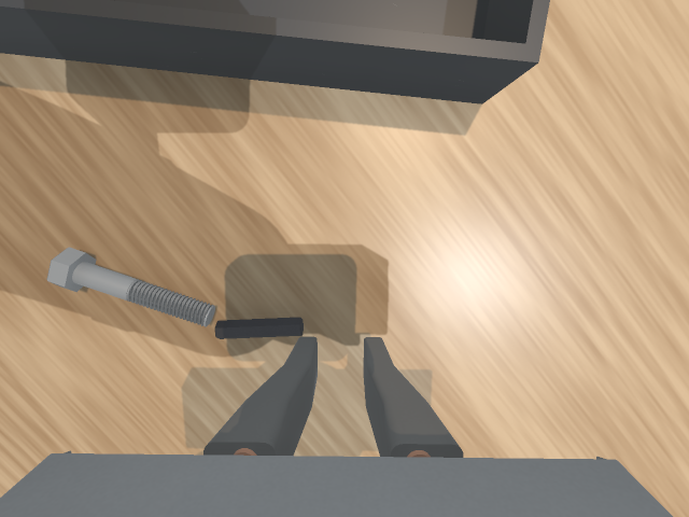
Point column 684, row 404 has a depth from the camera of 16.5 cm.
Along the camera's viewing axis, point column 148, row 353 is 16.8 cm out.
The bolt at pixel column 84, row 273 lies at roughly 15.0 cm from the camera.
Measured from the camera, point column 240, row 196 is 15.5 cm away.
